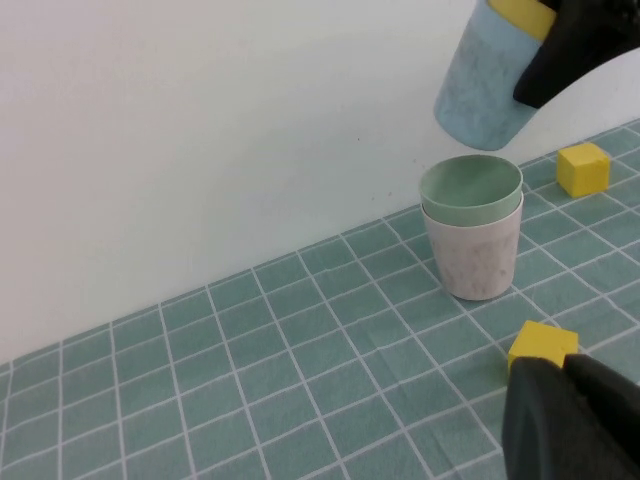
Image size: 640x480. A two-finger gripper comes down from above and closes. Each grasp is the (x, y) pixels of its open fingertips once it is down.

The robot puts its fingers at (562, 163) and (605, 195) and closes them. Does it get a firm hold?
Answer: Yes

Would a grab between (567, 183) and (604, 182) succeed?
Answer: No

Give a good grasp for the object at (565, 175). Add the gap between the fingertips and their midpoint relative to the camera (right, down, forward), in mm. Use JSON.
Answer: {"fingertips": [[551, 185], [610, 169]], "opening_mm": 65, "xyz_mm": [272, -72, 644]}

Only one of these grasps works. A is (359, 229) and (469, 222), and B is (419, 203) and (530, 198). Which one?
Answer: B

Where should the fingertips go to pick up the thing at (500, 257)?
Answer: [[416, 213], [529, 202]]

